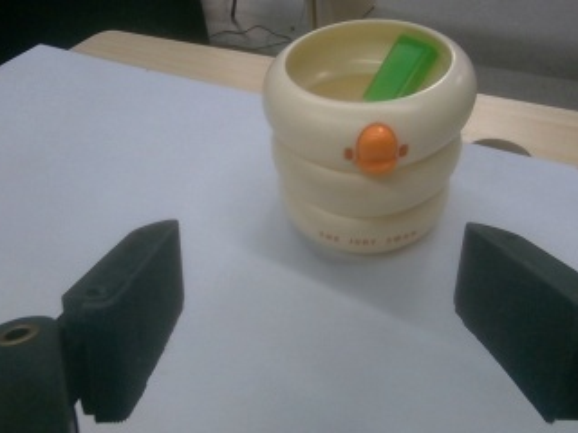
Prompt: Along the viewing direction, how far away is the spot at 374,26?
[a] 21 centimetres
[b] 45 centimetres
Response: a

Prompt: If I'm looking through this camera, how far away is the spot at 553,22?
[a] 36 centimetres
[b] 78 centimetres
[c] 168 centimetres
[d] 17 centimetres
Response: c

Prompt: What's the z-distance of the spot at 461,222 from the camera?
[a] 25 centimetres
[b] 11 centimetres
[c] 5 centimetres
Response: a

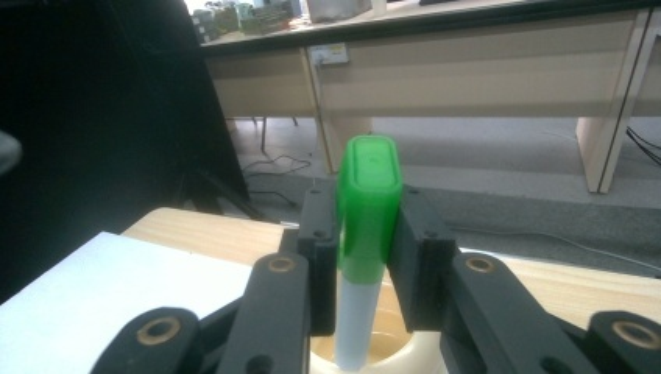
Prompt: Along the viewing direction, how far away is the spot at 137,162?
[a] 246 centimetres
[b] 119 centimetres
[c] 511 centimetres
Response: b

Prompt: If I'm looking through this camera, how far away is the spot at 496,243?
[a] 53 centimetres
[b] 33 centimetres
[c] 135 centimetres
[d] 84 centimetres
Response: c

Prompt: What's the z-distance of the spot at 52,33 from the camera?
[a] 172 centimetres
[b] 93 centimetres
Response: b

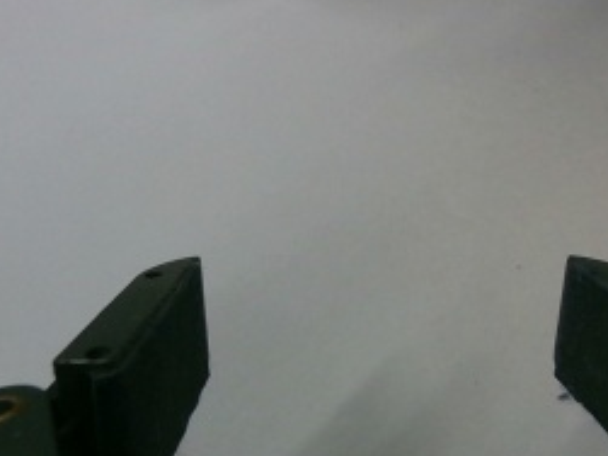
Prompt: Along the viewing direction, how far away is the spot at 584,32?
[a] 40 centimetres
[b] 24 centimetres
[c] 68 centimetres
[d] 14 centimetres
Response: b

Prompt: If I'm looking through this camera, how far away is the spot at 553,207?
[a] 11 centimetres
[b] 18 centimetres
Response: b

Prompt: What's the z-distance of the spot at 216,265 from the camera?
[a] 18 centimetres
[b] 38 centimetres
Response: a

